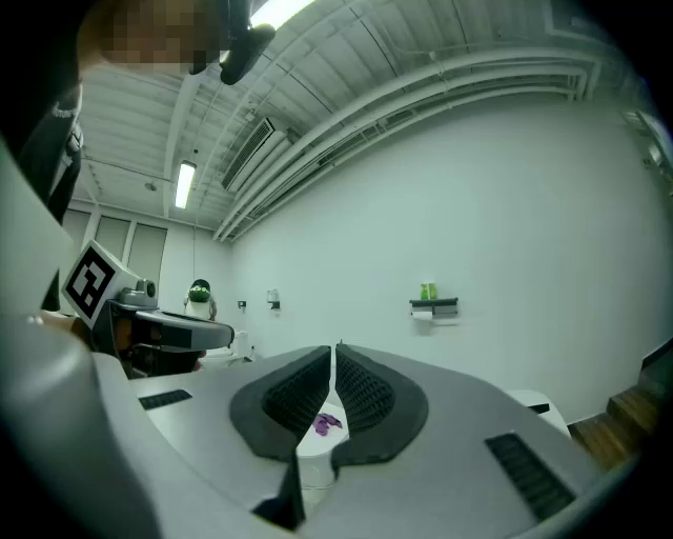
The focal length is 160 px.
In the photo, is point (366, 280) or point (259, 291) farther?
point (259, 291)

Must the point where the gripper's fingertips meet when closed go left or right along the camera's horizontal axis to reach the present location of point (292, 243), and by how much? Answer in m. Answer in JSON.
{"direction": "left", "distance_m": 0.528}

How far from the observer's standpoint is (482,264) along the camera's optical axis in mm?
763

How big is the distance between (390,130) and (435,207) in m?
0.835

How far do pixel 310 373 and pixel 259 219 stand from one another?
295.2 cm

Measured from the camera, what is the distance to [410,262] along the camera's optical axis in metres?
1.053

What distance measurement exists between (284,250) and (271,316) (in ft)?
3.046

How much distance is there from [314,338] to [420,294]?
1.084 metres

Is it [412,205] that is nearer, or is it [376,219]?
[412,205]

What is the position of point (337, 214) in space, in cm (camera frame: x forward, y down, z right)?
(153.9, -53.3, 1.4)

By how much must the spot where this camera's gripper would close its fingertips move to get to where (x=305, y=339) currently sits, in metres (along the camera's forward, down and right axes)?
(1.492, 0.717, -0.315)

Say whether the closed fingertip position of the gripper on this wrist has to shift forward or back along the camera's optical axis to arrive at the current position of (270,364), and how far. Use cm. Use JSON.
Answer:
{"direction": "back", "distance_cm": 3.2}

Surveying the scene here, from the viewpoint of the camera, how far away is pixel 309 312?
1607 millimetres

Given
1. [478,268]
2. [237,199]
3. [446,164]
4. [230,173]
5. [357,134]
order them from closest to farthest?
[478,268] < [446,164] < [357,134] < [230,173] < [237,199]

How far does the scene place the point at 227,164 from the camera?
175.7cm

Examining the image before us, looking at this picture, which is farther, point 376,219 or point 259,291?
point 259,291

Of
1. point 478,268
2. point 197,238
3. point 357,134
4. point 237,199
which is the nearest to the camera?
point 478,268

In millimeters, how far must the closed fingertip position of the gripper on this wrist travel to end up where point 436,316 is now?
1065

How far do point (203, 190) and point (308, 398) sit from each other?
3.362m

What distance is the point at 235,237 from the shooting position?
3359mm

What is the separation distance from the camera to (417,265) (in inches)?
40.09

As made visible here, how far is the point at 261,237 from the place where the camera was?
2568 millimetres

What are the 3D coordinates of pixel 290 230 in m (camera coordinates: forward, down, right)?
(2.011, -0.492, -0.589)

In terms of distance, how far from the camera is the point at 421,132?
105.9 centimetres

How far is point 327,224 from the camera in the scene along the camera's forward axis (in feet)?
5.265

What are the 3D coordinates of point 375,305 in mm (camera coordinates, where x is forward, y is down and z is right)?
(1176, 293, 308)

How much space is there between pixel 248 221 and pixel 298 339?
2.502m
